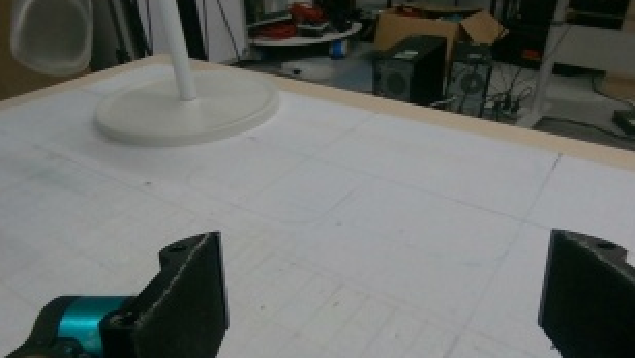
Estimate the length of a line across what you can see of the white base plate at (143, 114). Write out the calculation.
Physical size ≈ 19.9 cm
Edges: (98, 124), (278, 94)
Size in the image = √((278 - 98)² + (124 - 94)²) = 182 px
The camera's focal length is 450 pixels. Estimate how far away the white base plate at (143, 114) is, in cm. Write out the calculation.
Distance = focal length · physical size / size in the image = 450 · 19.9 / 182 = 49.2 cm
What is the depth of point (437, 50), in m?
1.807
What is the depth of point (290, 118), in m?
0.502
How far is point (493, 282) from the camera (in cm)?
28.7
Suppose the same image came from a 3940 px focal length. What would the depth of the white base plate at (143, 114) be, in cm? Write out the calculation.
Distance = focal length · physical size / size in the image = 3940 · 19.9 / 182 = 430.8 cm
